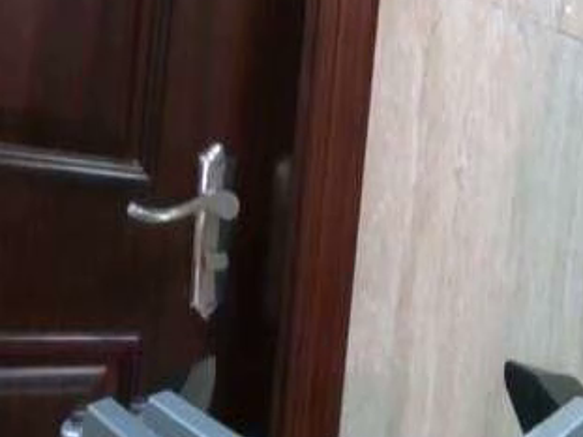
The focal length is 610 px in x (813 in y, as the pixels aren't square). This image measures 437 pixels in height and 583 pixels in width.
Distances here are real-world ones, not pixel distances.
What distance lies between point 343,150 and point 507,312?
28.5 centimetres

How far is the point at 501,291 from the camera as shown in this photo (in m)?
0.740

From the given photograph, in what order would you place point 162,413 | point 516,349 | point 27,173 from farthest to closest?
point 516,349 → point 27,173 → point 162,413

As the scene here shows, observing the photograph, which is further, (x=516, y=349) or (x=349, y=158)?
(x=516, y=349)

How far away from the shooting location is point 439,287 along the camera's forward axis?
2.301ft

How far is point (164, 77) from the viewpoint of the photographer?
0.646 metres

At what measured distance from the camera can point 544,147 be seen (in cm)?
75.8

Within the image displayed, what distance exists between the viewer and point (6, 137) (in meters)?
0.594

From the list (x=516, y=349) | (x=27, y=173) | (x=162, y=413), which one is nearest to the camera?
(x=162, y=413)

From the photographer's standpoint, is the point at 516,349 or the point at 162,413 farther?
the point at 516,349

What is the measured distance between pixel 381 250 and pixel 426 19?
20.1 cm

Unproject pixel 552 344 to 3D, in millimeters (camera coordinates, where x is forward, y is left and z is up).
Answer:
(780, -340, -122)

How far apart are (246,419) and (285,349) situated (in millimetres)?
90

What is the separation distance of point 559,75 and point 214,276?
476mm

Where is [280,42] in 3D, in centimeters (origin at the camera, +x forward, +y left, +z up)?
(66.1, 1.0, 14.4)

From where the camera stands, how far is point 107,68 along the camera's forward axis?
62.4cm

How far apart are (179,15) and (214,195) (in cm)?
14.8

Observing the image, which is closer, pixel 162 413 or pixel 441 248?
pixel 162 413

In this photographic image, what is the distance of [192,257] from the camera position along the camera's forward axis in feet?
2.181

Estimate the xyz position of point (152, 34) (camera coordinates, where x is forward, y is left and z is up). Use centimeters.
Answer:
(63.9, 14.2, 14.3)

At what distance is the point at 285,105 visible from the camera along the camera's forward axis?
2.125 feet

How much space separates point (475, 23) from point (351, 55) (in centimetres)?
18.4

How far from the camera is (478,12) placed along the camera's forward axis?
70.4cm
